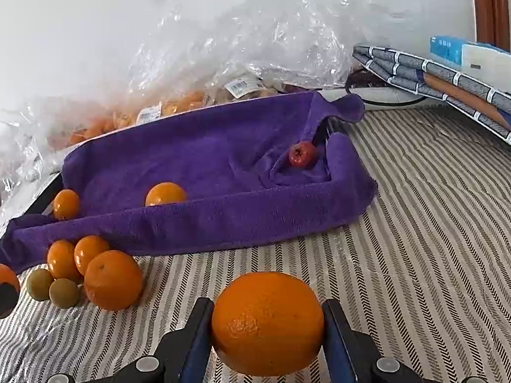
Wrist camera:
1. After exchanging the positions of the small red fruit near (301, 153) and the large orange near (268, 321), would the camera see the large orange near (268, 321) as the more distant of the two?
yes
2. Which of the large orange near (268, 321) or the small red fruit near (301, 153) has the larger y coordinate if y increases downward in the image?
the large orange
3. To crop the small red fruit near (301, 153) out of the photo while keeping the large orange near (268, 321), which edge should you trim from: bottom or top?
top
